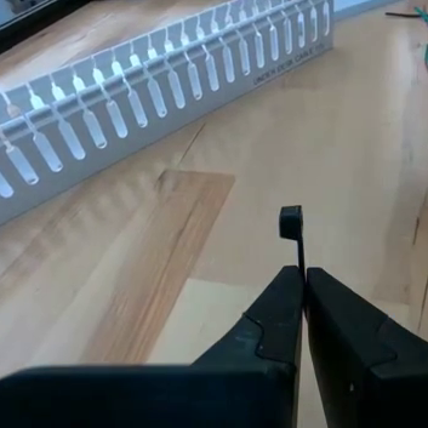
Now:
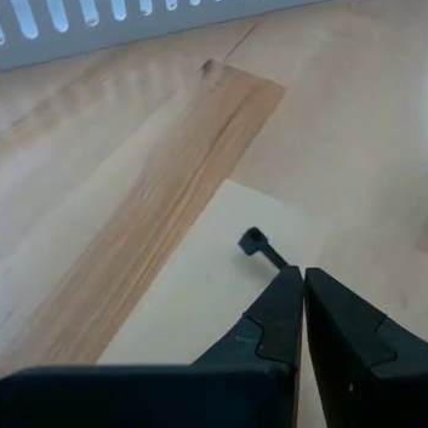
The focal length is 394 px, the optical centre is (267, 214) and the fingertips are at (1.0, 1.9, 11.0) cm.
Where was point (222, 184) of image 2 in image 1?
[185, 285]
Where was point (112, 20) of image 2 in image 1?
[73, 161]
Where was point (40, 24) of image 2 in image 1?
[13, 184]
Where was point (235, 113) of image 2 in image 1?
[191, 212]
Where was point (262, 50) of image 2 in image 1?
[209, 148]
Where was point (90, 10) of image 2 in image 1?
[53, 160]
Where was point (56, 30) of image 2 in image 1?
[28, 184]
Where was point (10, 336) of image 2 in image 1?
out of view
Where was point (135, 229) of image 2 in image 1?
[112, 347]
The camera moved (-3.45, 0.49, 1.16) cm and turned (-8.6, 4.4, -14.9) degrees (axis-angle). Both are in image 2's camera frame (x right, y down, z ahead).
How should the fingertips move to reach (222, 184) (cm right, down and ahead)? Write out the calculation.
Match in image 1: (185, 285)
Lens distortion: small
With the camera's turn undone = (185, 285) rotated by (8.6, -4.4, 14.9) degrees = (146, 199)
Disparity in x = 146 - 222 = -76 px
Pixels from centre = 146 - 267 = -121 px
Depth = (focal length × move right - pixels from centre × move ahead) / disparity = (394 × (-3.45) - (-121) × 1.16) / (-76) = (-1359.3 - (-140.36)) / (-76) = -1218.94 / (-76) = 16.0 cm
Right of the camera = (x - centre x) × depth / focal length = (222 - 267) × 16.0 / 394 = -1.8 cm
Down from the camera = (y - centre y) × depth / focal length = (184 - 214) × 16.0 / 394 = -1.2 cm
Offset = (right, down, depth) - fingertips = (-1.8, -1.2, 16.0) - (1.0, 1.9, 11.0) = (-2.8, -3.1, 5.0) cm
Would closing now pinch that exact spot? no
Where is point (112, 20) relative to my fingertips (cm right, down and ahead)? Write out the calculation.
Match in image 1: (73, 161)
Lens distortion: small
With the camera's turn undone = (73, 161) rotated by (8.6, -4.4, 14.9) degrees = (55, 39)
Disparity in x = 55 - 112 = -57 px
Pixels from centre = 55 - 267 = -212 px
Depth = (focal length × move right - pixels from centre × move ahead) / disparity = (394 × (-3.45) - (-212) × 1.16) / (-57) = (-1359.3 - (-245.92)) / (-57) = -1113.38 / (-57) = 19.5 cm
Right of the camera ≈ -7.8 cm
Down from the camera ≈ -9.8 cm
Offset = (right, down, depth) - fingertips = (-7.8, -9.8, 19.5) - (1.0, 1.9, 11.0) = (-8.8, -11.7, 8.5) cm
Would closing now pinch that exact spot? no
